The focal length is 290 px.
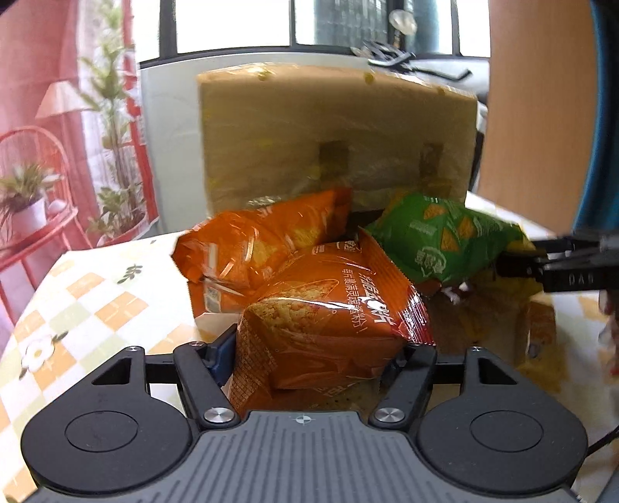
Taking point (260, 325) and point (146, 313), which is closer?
point (260, 325)

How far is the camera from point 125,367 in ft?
0.255

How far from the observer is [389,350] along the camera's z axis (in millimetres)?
100

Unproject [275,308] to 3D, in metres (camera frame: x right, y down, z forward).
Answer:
(-0.012, 0.018, 0.105)

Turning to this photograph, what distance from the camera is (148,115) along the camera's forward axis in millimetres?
1076

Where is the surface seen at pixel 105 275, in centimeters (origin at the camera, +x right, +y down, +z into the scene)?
(-26.1, 1.9, 30.4)

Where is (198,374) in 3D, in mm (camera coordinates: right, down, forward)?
(-32, 34, 76)

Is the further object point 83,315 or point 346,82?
point 83,315

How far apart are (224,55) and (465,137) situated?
4.413 ft

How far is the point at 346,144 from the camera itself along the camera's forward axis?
0.217m

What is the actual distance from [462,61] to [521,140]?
89.0 cm

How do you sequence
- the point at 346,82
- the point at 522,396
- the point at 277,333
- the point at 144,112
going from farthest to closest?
the point at 144,112 > the point at 346,82 > the point at 277,333 > the point at 522,396

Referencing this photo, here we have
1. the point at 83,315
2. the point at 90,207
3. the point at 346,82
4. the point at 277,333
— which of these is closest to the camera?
the point at 277,333

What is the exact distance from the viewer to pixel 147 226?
3.607ft

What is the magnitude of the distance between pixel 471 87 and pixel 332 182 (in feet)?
3.963

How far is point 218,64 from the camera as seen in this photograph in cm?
110.3

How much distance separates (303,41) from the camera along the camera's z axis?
130.0 cm

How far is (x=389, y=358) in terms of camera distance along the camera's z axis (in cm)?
10.2

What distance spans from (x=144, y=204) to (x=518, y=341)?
50.23 inches

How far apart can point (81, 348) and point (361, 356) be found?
0.254 m

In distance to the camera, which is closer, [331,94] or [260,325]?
[260,325]

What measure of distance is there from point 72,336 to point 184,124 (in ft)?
4.128

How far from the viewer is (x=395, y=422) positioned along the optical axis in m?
0.056
